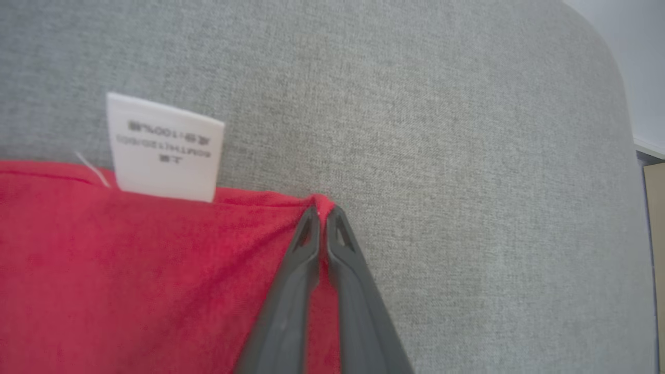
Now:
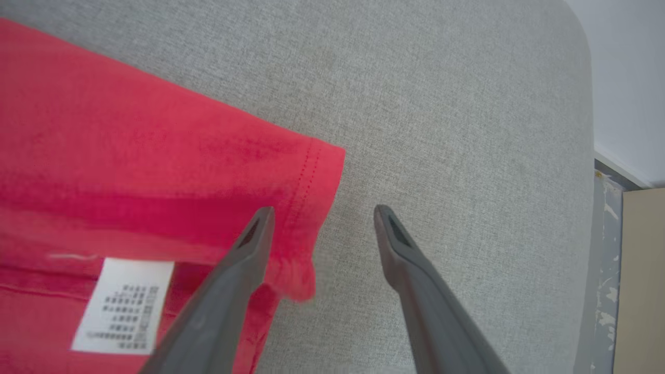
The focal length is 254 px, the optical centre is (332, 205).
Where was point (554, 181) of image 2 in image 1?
[612, 312]
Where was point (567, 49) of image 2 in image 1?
[602, 99]
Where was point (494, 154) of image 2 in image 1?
[538, 329]
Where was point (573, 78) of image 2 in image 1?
[615, 139]
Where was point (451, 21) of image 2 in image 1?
[452, 146]
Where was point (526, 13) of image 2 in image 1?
[549, 72]
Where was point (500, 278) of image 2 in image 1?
out of view
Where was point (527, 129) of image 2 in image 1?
[575, 262]
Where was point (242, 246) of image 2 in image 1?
on the gripper
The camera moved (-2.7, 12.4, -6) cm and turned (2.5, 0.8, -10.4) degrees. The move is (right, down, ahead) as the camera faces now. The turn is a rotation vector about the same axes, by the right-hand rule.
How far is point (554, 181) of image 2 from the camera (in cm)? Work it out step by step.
In image 1: (612, 312)
Lens distortion: too large to triangulate
Depth: about 20.6 cm
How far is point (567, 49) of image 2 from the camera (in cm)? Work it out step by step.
In image 1: (602, 99)
Lens distortion: too large to triangulate
Depth: about 24.5 cm
